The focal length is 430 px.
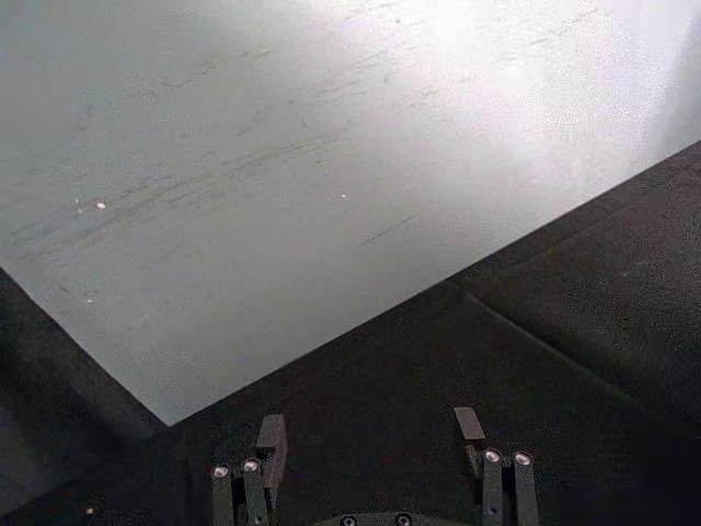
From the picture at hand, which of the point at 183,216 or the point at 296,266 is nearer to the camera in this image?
the point at 183,216

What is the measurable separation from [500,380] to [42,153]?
60.4cm

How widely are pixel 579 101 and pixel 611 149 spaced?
0.141 meters

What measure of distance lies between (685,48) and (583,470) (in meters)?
0.957

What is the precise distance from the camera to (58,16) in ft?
1.689

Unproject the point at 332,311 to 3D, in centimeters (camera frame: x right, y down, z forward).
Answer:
(-3.5, 9.8, 76.4)

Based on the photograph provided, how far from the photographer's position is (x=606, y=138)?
0.851 metres

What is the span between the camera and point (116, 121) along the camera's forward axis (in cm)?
56.6

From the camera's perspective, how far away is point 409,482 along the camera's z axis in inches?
10.79

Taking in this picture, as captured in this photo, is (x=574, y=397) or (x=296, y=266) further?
(x=296, y=266)

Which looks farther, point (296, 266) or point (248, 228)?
point (296, 266)

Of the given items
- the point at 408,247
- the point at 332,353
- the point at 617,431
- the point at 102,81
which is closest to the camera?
the point at 617,431

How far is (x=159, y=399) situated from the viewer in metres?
0.713

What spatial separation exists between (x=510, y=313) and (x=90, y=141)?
55.7 cm

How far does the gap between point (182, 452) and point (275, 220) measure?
38.4 centimetres

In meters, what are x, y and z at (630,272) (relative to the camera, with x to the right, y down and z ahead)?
(0.238, 0.014, 0.366)

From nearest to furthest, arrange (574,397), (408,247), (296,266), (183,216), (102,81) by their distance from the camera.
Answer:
(574,397) → (102,81) → (183,216) → (296,266) → (408,247)

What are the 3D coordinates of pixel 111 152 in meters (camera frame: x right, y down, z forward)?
(-0.324, -0.139, 0.575)

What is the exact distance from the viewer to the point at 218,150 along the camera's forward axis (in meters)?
0.618

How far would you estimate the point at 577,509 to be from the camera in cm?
23.5

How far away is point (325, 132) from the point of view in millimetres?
660

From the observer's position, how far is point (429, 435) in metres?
0.299

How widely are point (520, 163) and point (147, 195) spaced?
2.091 feet
